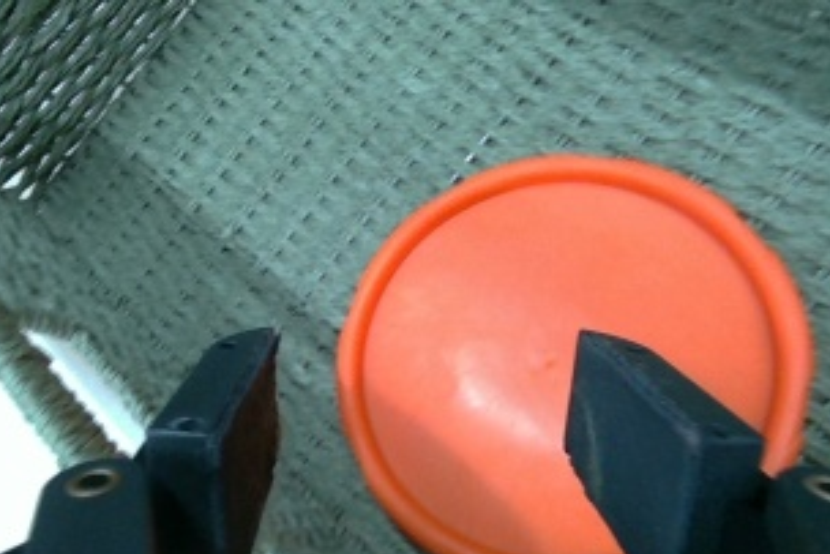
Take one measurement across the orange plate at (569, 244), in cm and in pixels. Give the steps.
Real size: about 14.7 cm
Edges: (390, 511), (741, 224)
Size in the image = sqrt((741 - 390)^2 + (511 - 224)^2) = 453 px
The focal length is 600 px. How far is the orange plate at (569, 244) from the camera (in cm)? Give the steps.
Distance from the camera = focal length * real size / size in the image = 600 * 14.7 / 453 = 19.5 cm
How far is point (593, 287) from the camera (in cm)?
20.2
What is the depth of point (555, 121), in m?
0.240
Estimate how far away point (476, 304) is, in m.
0.214
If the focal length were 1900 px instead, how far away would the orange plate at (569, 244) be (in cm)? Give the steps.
Distance from the camera = focal length * real size / size in the image = 1900 * 14.7 / 453 = 61.7 cm
